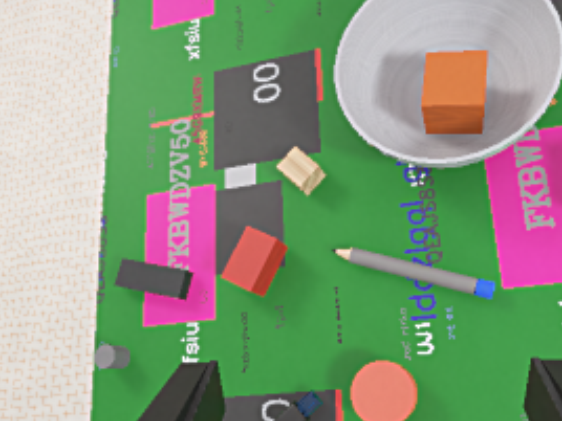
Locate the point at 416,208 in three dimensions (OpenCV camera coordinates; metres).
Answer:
(0.105, -0.001, 0.379)

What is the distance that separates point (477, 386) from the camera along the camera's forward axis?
1.055 ft

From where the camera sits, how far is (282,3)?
0.49m

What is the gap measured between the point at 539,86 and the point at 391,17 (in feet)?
0.42

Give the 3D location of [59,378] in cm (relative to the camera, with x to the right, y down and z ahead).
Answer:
(-55.9, 43.7, 134.7)

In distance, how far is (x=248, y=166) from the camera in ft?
1.46

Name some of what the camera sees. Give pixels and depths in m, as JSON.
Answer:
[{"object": "cap", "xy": [384, 394], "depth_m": 0.324}, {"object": "block", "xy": [254, 260], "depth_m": 0.385}, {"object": "marker", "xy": [418, 271], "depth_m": 0.351}, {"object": "plug", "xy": [294, 415], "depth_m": 0.348}]

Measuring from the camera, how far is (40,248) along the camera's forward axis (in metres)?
1.50

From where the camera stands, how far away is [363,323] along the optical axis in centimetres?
36.5

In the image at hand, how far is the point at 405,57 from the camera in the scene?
413 mm

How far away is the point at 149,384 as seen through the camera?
41.2 cm

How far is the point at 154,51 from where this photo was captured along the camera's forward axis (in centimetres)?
52.3
